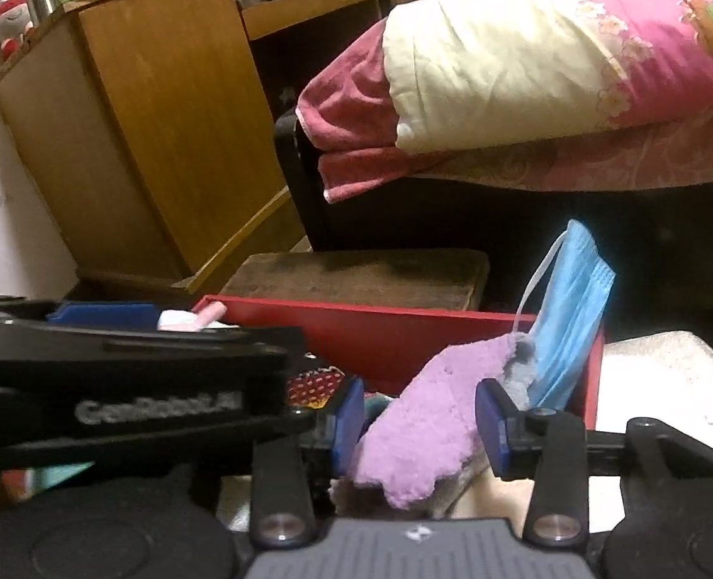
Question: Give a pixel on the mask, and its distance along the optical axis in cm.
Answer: column 572, row 308, 19.5 centimeters

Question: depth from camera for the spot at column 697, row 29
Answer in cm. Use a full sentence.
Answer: The depth of the spot at column 697, row 29 is 22.2 centimeters.

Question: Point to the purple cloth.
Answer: column 440, row 428

